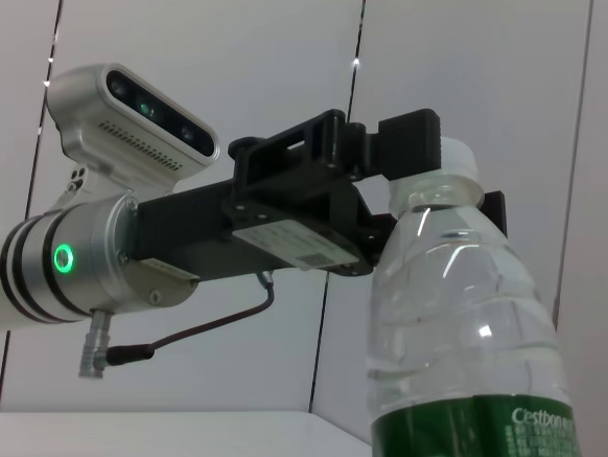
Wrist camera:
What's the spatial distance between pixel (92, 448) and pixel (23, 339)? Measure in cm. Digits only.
15.8
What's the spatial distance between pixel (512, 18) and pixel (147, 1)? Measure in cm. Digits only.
42.8
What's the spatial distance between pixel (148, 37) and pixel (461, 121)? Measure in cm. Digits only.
38.9
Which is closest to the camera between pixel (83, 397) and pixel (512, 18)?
pixel (512, 18)
